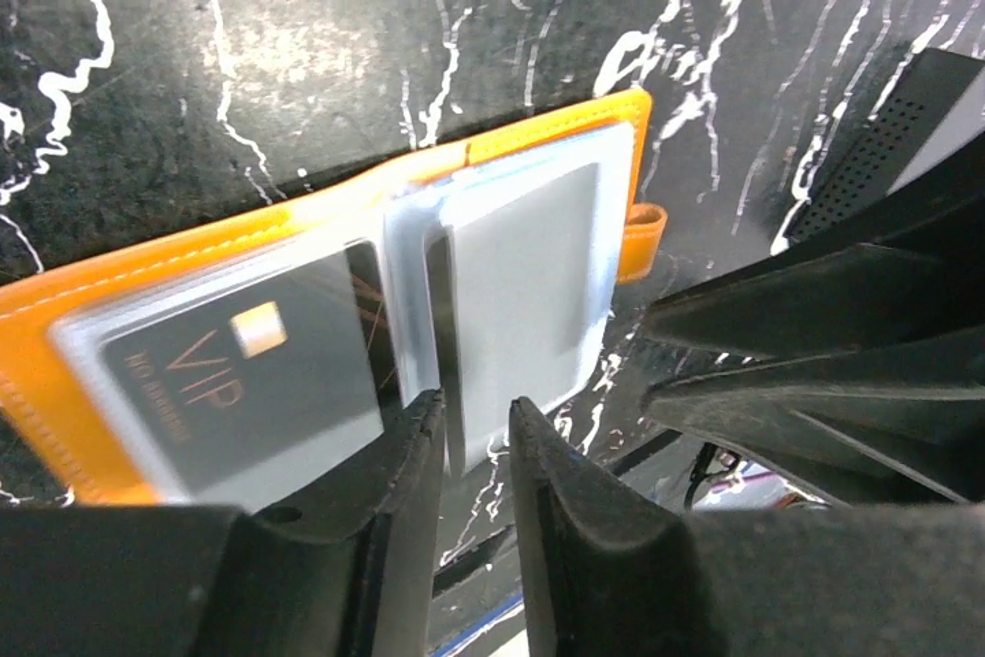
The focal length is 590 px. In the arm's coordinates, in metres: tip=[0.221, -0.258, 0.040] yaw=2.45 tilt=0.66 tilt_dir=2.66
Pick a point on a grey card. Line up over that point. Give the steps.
Grey card: pixel (530, 260)
Where the gripper would land: (444, 374)
Offset right in the image ≈ 0.029 m
Offset up in the image ≈ 0.025 m
Image right, in the arm's axes = (cos(yaw), sin(yaw)) = (cos(2.45), sin(2.45)) = (-0.770, 0.638)
Image up, in the arm's axes = (-sin(yaw), cos(yaw)) = (-0.638, -0.770)
Move = offset right × image right + offset up × image up = 0.029 × (-0.770, 0.638) + 0.025 × (-0.638, -0.770) = (-0.038, -0.001) m
New position = tip + move = (0.221, -0.258) + (-0.038, -0.001) = (0.183, -0.259) m
Distance to move = √((-0.038)² + (-0.001)²) = 0.038 m
Lined up to begin with (within 0.02 m)? 0.038 ≥ 0.02, so no
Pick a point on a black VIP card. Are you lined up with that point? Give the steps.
Black VIP card: pixel (242, 370)
Where the gripper would land: (444, 374)
Offset right in the image ≈ -0.045 m
Offset up in the image ≈ 0.025 m
Image right, in the arm's axes = (cos(yaw), sin(yaw)) = (cos(2.45), sin(2.45)) = (-0.770, 0.638)
Image up, in the arm's axes = (-sin(yaw), cos(yaw)) = (-0.638, -0.770)
Move = offset right × image right + offset up × image up = -0.045 × (-0.770, 0.638) + 0.025 × (-0.638, -0.770) = (0.019, -0.048) m
New position = tip + move = (0.221, -0.258) + (0.019, -0.048) = (0.240, -0.306) m
Distance to move = √(0.019² + (-0.048)²) = 0.052 m
Lined up (within 0.02 m)? 0.052 ≥ 0.02, so no
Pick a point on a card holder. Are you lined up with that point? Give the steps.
Card holder: pixel (23, 357)
Where the gripper would land: (444, 374)
Offset right in the image ≈ -0.077 m
Offset up in the image ≈ 0.044 m
Image right, in the arm's axes = (cos(yaw), sin(yaw)) = (cos(2.45), sin(2.45)) = (-0.770, 0.638)
Image up, in the arm's axes = (-sin(yaw), cos(yaw)) = (-0.638, -0.770)
Move = offset right × image right + offset up × image up = -0.077 × (-0.770, 0.638) + 0.044 × (-0.638, -0.770) = (0.031, -0.083) m
New position = tip + move = (0.221, -0.258) + (0.031, -0.083) = (0.252, -0.341) m
Distance to move = √(0.031² + (-0.083)²) = 0.089 m
Lined up (within 0.02 m)? 0.089 ≥ 0.02, so no
